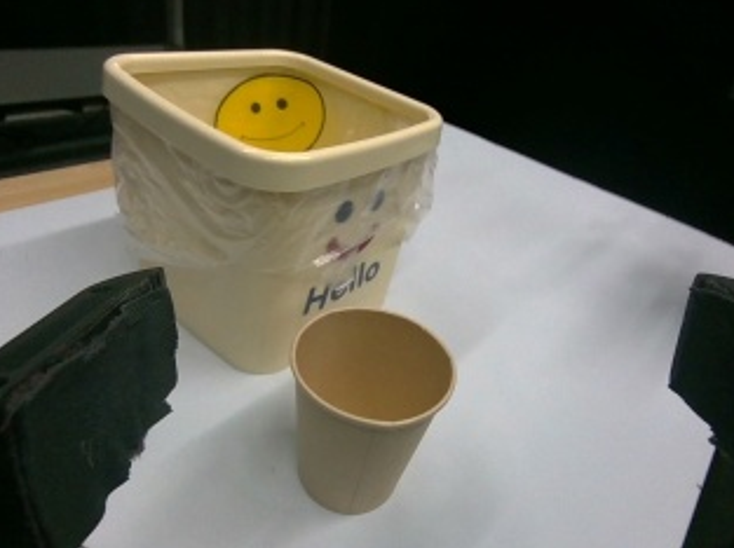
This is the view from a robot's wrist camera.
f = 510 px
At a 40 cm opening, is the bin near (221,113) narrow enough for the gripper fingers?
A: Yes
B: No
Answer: A
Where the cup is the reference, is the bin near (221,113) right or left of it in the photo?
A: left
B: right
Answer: A
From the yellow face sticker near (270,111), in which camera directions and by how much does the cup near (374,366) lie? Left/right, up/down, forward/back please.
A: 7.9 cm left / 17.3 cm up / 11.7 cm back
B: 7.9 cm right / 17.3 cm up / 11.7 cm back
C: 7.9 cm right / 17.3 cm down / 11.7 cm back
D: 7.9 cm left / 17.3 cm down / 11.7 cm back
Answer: C
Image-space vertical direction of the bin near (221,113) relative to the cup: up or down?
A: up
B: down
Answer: A
